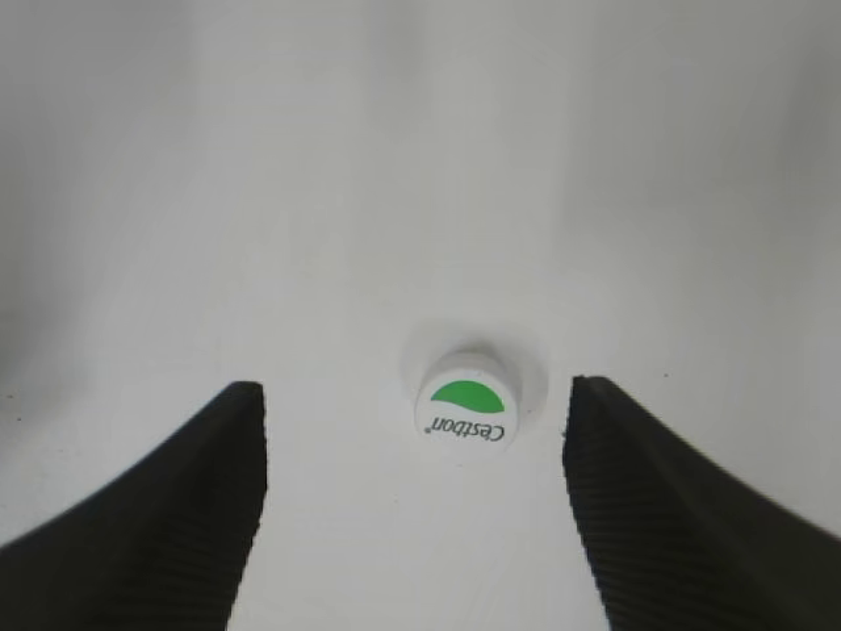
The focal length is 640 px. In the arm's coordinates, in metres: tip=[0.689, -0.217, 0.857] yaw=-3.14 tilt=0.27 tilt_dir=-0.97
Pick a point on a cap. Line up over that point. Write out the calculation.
Cap: pixel (467, 409)
Spot straight below the gripper: (448, 331)
Offset right in the picture ≈ 0.006 m
Offset up in the picture ≈ -0.021 m
Picture right, in the arm's axes = (cos(yaw), sin(yaw)) = (cos(-3.14), sin(-3.14)) = (-1.000, -0.002)
Picture up, in the arm's axes = (-sin(yaw), cos(yaw)) = (0.002, -1.000)
Move = offset right × picture right + offset up × picture up = 0.006 × (-1.000, -0.002) + (-0.021) × (0.002, -1.000) = (-0.006, 0.021) m
Goal = tip + move = (0.689, -0.217) + (-0.006, 0.021) = (0.683, -0.196) m
Distance to move = √((-0.006)² + 0.021²) = 0.022 m
Lined up already (within 0.02 m)? 0.022 ≥ 0.02, so no
